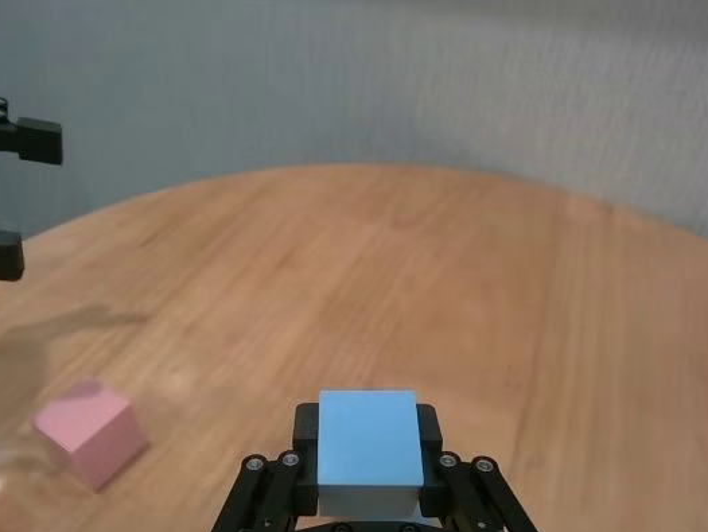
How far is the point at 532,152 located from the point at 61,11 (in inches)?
28.11

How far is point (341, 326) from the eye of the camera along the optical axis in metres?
0.306

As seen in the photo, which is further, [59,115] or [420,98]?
[59,115]

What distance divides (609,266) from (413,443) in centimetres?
26.5

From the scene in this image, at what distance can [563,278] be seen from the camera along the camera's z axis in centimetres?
34.4

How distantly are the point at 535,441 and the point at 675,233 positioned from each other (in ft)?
0.745

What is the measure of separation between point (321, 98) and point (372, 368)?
355 millimetres

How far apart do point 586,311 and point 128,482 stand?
26.1 centimetres

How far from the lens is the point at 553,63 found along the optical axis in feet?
1.313

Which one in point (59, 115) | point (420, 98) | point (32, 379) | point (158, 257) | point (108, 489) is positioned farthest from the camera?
point (59, 115)

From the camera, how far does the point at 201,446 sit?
0.239 metres

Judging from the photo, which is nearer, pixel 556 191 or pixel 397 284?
pixel 397 284

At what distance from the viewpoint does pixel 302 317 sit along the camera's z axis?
31.3cm

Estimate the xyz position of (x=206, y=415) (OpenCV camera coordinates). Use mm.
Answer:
(-72, 73, 253)

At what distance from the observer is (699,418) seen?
0.835ft

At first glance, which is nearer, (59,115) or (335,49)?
(335,49)

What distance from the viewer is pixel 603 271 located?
0.349 m

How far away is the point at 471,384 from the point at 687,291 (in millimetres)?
163

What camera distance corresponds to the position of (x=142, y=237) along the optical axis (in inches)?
15.00

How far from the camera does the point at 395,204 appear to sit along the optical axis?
1.384 ft

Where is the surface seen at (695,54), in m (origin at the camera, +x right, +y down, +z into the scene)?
(0.216, -0.134, 0.348)

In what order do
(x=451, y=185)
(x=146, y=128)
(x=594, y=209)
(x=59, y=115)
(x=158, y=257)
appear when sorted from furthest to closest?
1. (x=59, y=115)
2. (x=146, y=128)
3. (x=451, y=185)
4. (x=594, y=209)
5. (x=158, y=257)

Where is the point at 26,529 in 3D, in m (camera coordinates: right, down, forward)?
(-0.134, 0.107, 0.205)
